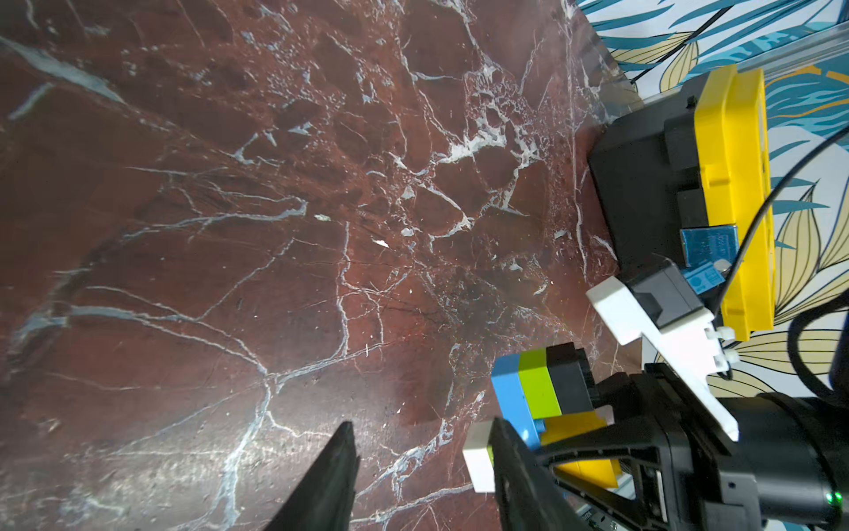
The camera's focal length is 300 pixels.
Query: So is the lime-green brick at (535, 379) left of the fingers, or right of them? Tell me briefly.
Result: In this image, the lime-green brick at (535, 379) sits on the gripper's right.
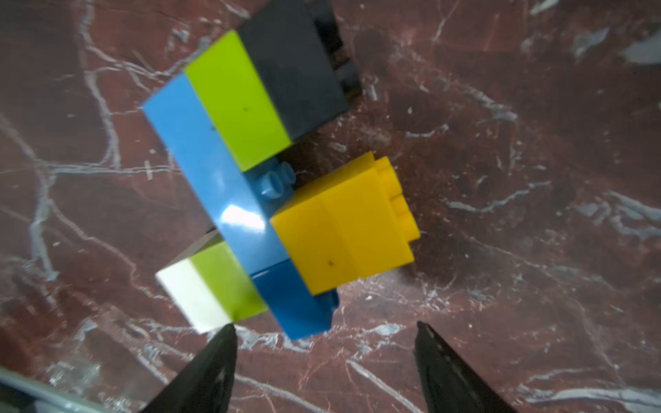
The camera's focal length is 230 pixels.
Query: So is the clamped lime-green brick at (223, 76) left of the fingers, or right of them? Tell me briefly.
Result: In this image, the clamped lime-green brick at (223, 76) sits on the gripper's left.
